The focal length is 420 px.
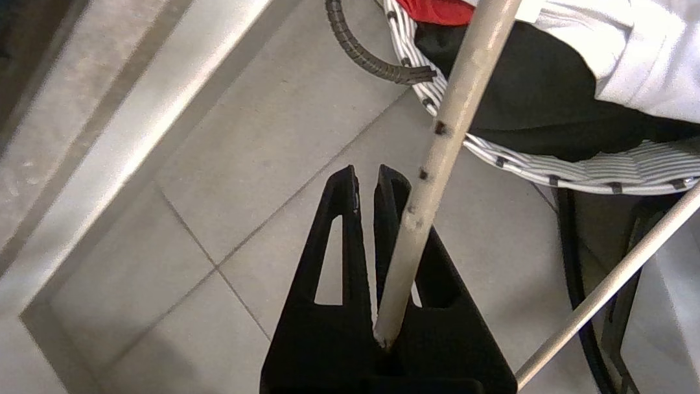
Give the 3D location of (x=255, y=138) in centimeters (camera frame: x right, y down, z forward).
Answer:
(-18.6, -11.5, 81.2)

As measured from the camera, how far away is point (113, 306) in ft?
3.448

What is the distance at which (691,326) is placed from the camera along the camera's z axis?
40.2cm

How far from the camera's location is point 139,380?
1.083m

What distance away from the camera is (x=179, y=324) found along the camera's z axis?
991 mm

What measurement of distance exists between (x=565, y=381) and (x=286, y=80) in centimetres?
70.0

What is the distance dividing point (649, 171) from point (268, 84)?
0.617m

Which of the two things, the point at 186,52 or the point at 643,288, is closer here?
the point at 643,288

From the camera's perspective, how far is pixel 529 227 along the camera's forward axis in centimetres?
68.1

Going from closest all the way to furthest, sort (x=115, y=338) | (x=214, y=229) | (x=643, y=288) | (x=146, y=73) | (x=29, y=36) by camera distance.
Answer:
(x=643, y=288) < (x=29, y=36) < (x=146, y=73) < (x=214, y=229) < (x=115, y=338)

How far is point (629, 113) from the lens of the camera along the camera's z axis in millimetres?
339

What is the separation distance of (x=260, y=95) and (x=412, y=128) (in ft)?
0.965

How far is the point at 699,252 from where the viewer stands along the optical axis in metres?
0.390

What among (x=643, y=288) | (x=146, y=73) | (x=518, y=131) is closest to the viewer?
(x=518, y=131)

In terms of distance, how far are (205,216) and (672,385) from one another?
2.624 ft

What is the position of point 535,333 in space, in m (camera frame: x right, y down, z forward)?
(0.305, 0.226, 0.708)

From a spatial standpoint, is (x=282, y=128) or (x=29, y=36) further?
(x=282, y=128)

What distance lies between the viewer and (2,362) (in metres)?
0.991

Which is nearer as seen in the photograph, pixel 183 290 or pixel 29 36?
pixel 29 36

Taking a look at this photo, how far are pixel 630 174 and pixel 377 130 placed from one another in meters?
0.439

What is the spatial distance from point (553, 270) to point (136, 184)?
32.64 inches

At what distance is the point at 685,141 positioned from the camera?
34.8cm

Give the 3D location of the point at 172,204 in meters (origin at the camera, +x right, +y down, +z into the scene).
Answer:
(-0.397, 0.016, 0.915)
